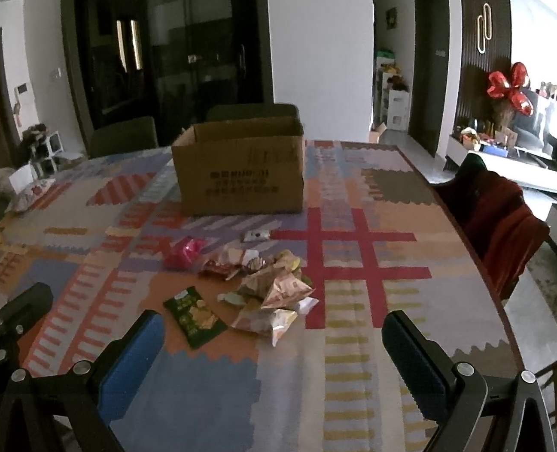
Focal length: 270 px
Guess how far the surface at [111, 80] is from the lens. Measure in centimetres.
Looks like 157.4 centimetres.
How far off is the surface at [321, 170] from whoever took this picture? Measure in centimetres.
66.3 centimetres, roughly.
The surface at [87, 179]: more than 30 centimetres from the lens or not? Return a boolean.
True
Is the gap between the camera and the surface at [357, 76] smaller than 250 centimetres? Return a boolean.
True
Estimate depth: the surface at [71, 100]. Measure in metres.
1.446 metres from the camera.
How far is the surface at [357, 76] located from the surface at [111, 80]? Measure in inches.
My estimate is 72.5 inches.
